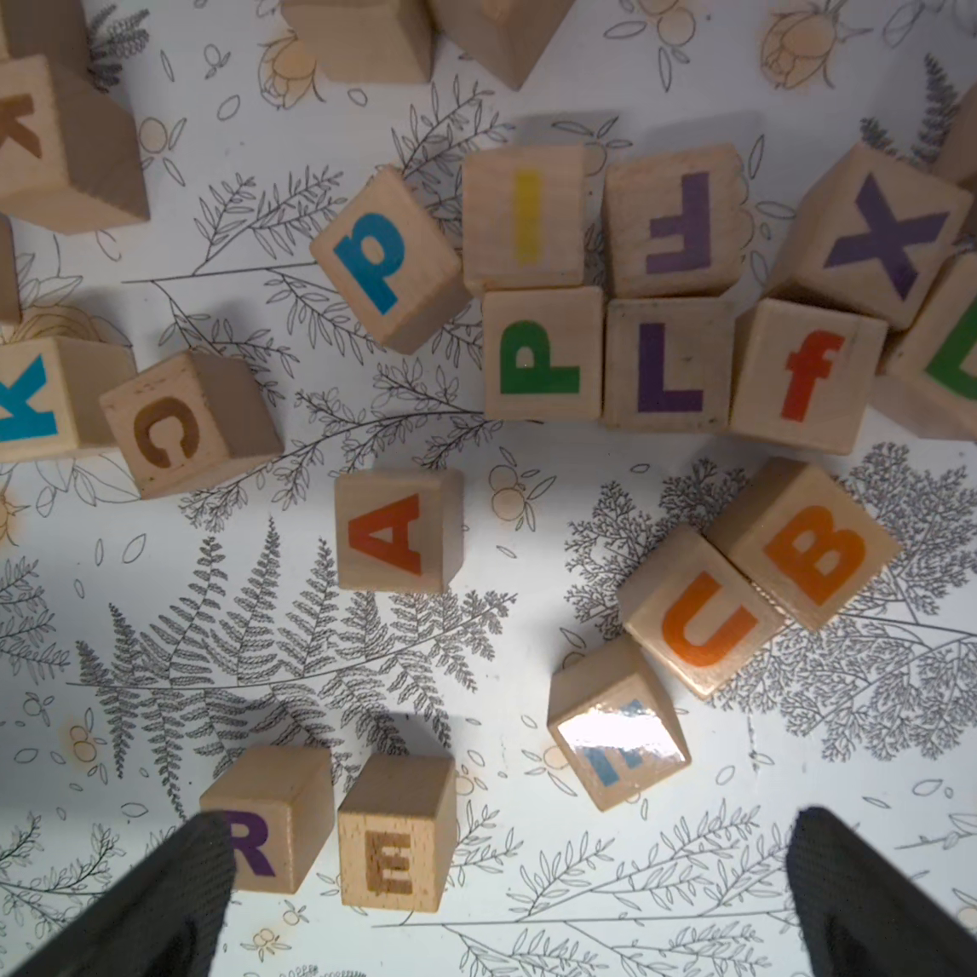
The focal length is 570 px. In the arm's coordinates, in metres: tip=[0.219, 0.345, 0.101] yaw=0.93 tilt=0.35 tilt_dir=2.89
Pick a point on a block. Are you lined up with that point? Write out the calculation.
Block: at (399, 531)
Spot straight below the gripper: (545, 643)
Error right in the picture ≈ -0.037 m
Error up in the picture ≈ 0.038 m
Picture right, in the arm's axes = (cos(yaw), sin(yaw)) = (cos(0.93), sin(0.93)) = (0.598, 0.802)
Picture up, in the arm's axes = (-sin(yaw), cos(yaw)) = (-0.802, 0.598)
Move = error right * picture right + error up * picture up = -0.037 * (0.598, 0.802) + 0.038 * (-0.802, 0.598) = (-0.053, -0.007) m
Target = tip + move = (0.219, 0.345) + (-0.053, -0.007) = (0.166, 0.338) m
Length of the move = sqrt((-0.053)^2 + (-0.007)^2) = 0.053 m
Lined up (within 0.02 m)? 0.053 >= 0.02, so no
